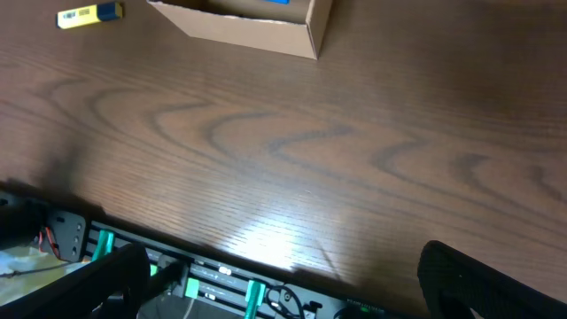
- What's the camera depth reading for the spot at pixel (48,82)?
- Around 18.4 in
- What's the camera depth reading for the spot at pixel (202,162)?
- Around 16.0 in
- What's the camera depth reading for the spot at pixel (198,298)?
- Around 15.0 in
